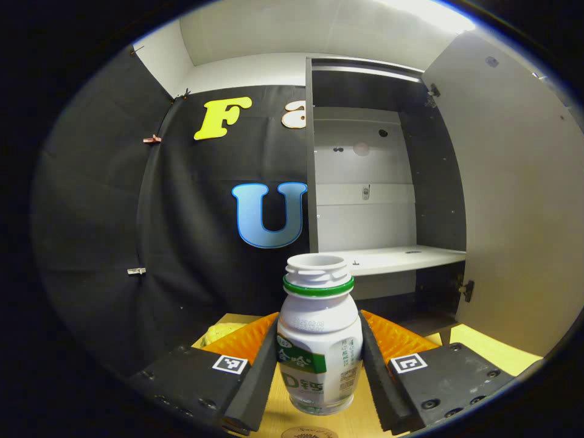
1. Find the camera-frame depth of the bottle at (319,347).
79 mm
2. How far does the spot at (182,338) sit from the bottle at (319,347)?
1026 mm
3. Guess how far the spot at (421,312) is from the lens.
373 mm
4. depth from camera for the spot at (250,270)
745 mm
